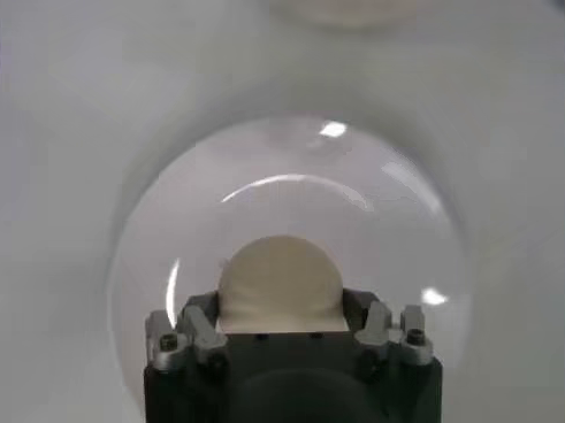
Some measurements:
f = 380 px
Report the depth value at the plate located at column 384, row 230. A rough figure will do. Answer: 36cm from the camera.
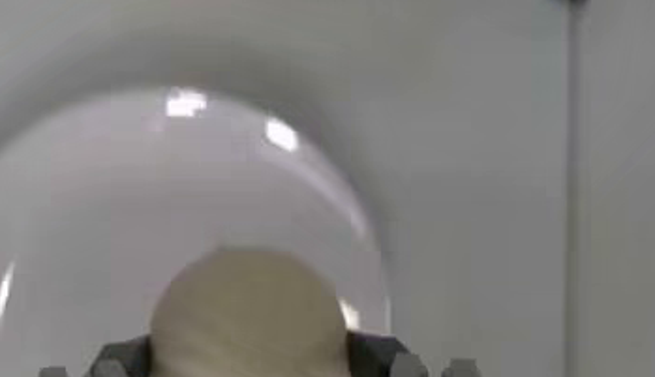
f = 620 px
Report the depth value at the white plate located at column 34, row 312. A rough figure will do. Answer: 38cm from the camera.
